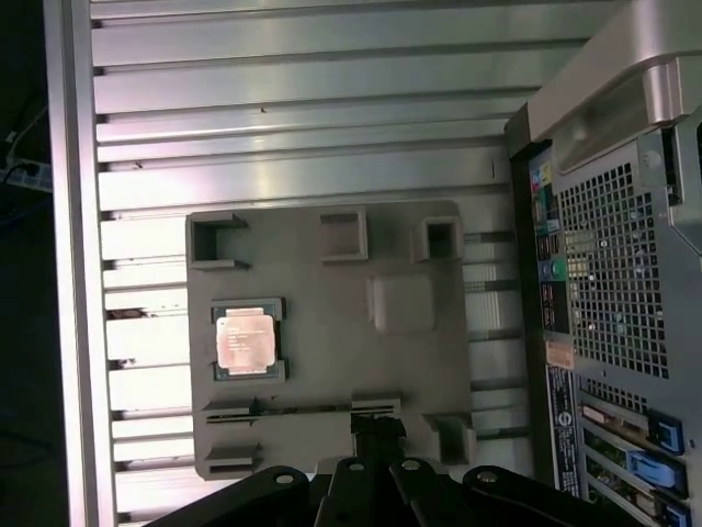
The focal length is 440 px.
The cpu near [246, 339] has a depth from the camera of 32.4 centimetres.
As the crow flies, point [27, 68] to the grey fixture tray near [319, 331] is 132.3 centimetres.
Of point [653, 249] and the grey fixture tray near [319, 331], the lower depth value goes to point [653, 249].
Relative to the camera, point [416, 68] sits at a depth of 35.7 centimetres.
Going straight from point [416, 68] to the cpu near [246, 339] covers 25.7 centimetres.
